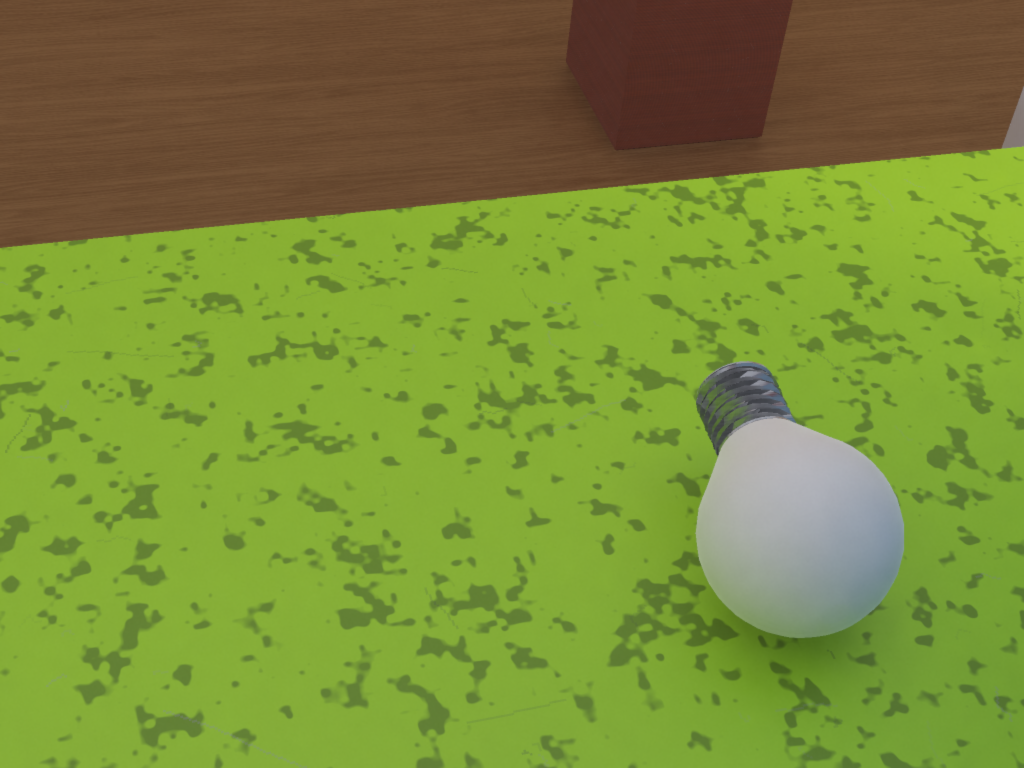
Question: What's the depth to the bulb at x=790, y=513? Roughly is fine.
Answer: 39 centimetres

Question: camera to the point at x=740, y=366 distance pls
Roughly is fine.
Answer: 45 centimetres

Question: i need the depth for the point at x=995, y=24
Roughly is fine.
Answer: 245 centimetres

